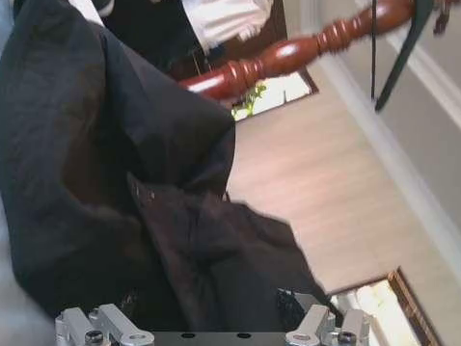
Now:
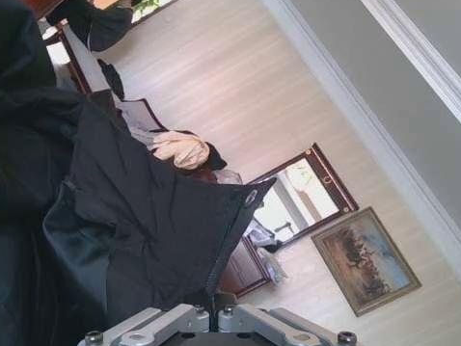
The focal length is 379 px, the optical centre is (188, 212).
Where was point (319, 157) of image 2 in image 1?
[403, 284]
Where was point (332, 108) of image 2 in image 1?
[421, 234]
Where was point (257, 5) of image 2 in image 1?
[351, 123]
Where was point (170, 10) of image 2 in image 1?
[264, 117]
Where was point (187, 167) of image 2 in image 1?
hidden
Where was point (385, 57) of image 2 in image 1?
out of view
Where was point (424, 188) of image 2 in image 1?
out of view
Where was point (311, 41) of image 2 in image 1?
[403, 165]
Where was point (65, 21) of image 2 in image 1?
hidden
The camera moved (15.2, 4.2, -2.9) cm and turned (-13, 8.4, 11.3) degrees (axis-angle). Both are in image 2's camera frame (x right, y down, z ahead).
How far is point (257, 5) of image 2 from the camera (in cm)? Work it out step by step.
In image 1: (351, 123)
Lens distortion: small
With the camera's turn undone = (351, 123) rotated by (13, -8.4, -11.3) degrees = (271, 6)
Disparity in x = 271 - 257 = 14 px
Pixels from centre = 271 - 188 = 83 px
Depth = (focal length * move right - pixels from centre * move ahead) / disparity = (379 * 15.2 - 83 * (-2.9)) / 14 = (5760.8 - (-240.7)) / 14 = 6001.5 / 14 = 428.7 cm
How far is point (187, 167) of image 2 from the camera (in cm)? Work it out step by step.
In image 1: hidden, so can't triangulate
Depth ~ 318.1 cm
